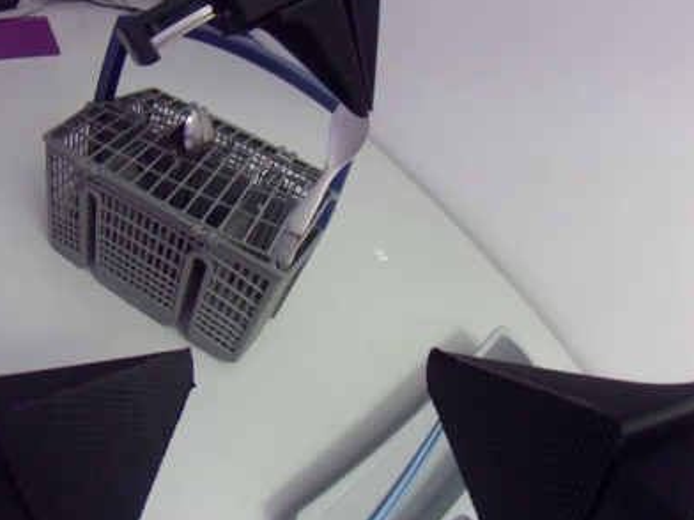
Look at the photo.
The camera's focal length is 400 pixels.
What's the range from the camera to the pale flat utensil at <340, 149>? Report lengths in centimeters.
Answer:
Maybe 22.2 cm.
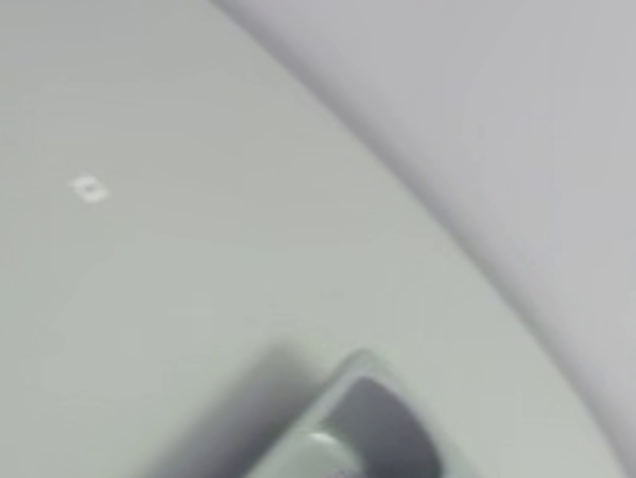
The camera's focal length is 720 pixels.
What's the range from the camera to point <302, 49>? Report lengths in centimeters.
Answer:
Maybe 63.2 cm.
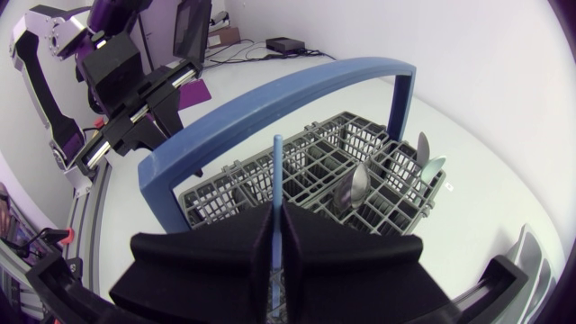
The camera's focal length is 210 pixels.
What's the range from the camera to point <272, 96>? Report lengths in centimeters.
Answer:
Maybe 7.9 cm.
